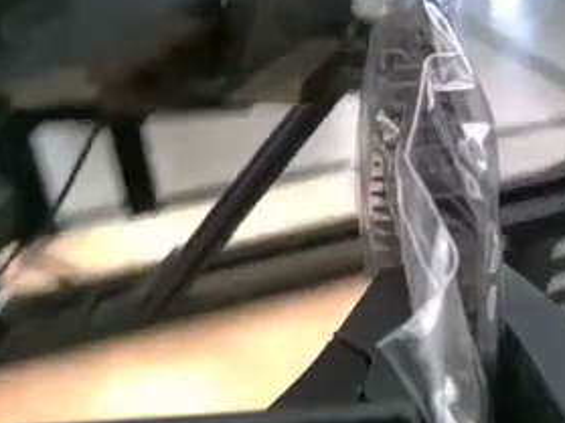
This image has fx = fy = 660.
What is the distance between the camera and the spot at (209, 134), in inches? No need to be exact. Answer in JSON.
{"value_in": 110}
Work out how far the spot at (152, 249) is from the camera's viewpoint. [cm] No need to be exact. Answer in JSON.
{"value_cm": 65}
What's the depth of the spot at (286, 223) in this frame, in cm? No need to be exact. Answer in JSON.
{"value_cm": 65}
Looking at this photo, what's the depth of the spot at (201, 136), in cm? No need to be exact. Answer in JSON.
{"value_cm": 279}
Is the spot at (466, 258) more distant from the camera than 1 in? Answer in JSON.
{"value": true}
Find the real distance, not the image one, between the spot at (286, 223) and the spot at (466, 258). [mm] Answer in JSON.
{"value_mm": 575}
